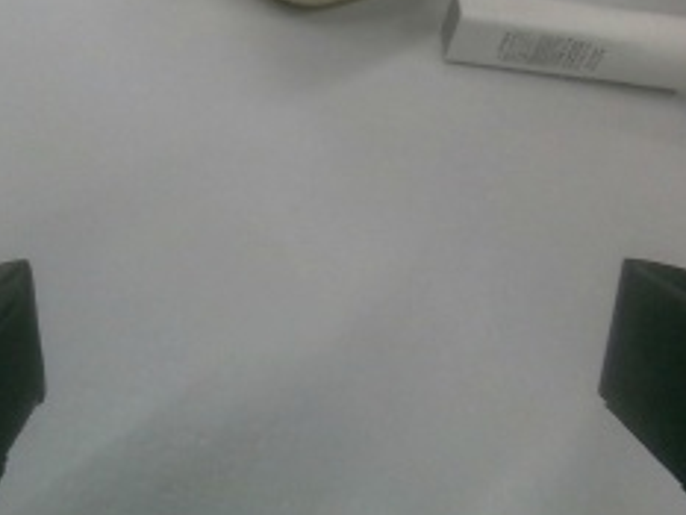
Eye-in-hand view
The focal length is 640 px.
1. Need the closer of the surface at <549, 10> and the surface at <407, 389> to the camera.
The surface at <407, 389>
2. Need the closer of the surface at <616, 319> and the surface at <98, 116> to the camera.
The surface at <616, 319>
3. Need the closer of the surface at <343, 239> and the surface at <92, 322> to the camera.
The surface at <92, 322>
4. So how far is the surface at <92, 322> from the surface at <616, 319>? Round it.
About 4 inches
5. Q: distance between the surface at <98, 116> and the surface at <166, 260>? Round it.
About 2 inches
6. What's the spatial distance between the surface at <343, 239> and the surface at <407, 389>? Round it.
About 2 inches
